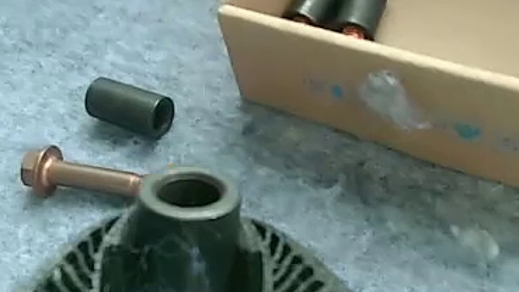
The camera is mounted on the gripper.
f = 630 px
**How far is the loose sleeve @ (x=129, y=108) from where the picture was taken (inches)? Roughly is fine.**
about 10 in

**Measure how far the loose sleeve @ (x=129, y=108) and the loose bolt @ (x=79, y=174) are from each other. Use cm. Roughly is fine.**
about 3 cm

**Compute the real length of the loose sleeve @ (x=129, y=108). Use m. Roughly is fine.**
about 0.04 m

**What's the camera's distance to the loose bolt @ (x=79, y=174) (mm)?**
about 244 mm

